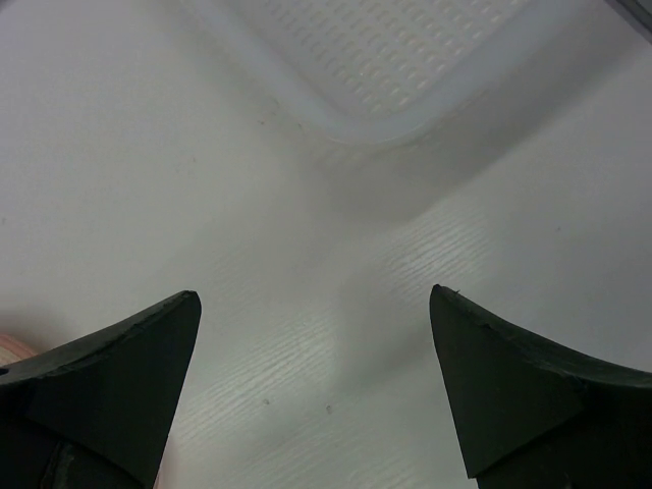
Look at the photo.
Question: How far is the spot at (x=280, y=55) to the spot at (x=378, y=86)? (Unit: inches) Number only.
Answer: 3.2

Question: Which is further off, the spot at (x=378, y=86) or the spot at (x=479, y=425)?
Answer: spot at (x=378, y=86)

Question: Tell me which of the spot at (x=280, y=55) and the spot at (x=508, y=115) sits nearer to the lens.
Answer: spot at (x=508, y=115)

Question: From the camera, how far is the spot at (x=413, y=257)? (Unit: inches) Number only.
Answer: 10.0

